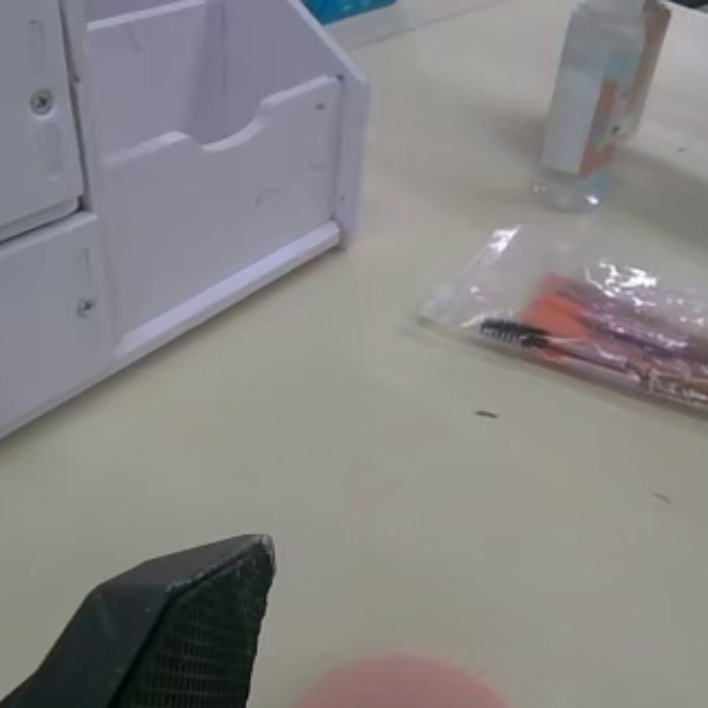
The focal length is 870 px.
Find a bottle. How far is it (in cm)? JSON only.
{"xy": [605, 40], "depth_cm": 35.0}
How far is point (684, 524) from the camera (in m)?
0.262
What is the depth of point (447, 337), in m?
0.310
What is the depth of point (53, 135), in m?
0.199
